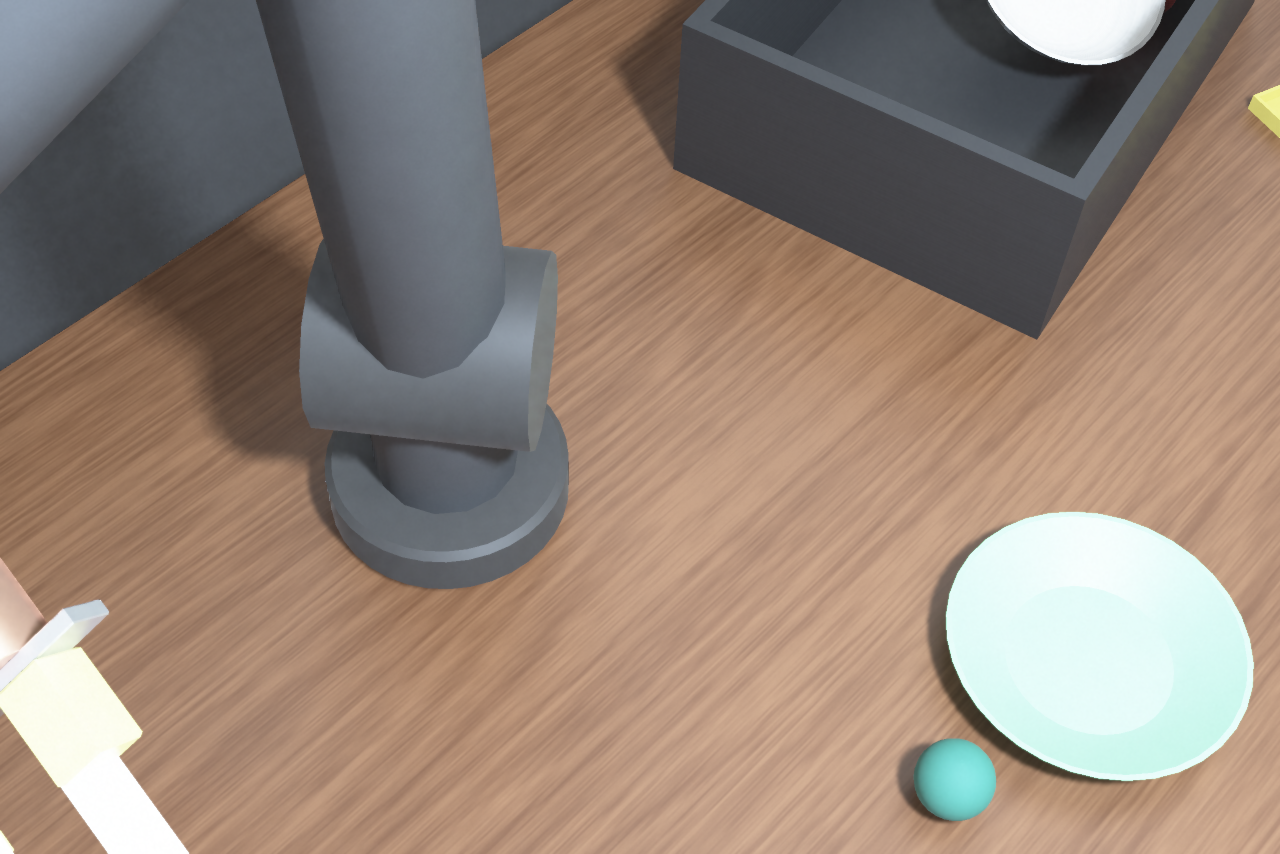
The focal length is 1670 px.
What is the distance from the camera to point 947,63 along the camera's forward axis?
3.801ft

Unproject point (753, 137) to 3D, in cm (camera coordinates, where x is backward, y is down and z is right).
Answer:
(-103.0, -17.8, 7.0)

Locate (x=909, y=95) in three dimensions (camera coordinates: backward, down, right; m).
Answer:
(-1.138, -0.226, 0.183)

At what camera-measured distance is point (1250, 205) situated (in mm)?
1089

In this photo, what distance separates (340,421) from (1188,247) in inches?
22.34

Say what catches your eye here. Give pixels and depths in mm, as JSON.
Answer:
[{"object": "plate", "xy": [1099, 646], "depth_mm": 885}]

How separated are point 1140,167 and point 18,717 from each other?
79.2cm

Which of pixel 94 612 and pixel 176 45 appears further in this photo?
pixel 176 45

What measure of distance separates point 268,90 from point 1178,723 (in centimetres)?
75.1

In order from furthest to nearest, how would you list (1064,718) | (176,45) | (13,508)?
(176,45) > (13,508) > (1064,718)

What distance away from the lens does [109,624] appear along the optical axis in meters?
0.88

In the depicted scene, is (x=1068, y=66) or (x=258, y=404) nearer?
(x=258, y=404)

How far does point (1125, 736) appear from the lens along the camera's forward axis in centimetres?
85.2

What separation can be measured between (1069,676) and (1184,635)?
68 millimetres

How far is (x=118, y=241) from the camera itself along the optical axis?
117.1cm

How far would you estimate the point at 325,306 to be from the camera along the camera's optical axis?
0.78m

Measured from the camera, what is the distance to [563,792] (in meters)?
0.83

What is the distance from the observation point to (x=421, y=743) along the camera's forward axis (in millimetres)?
844
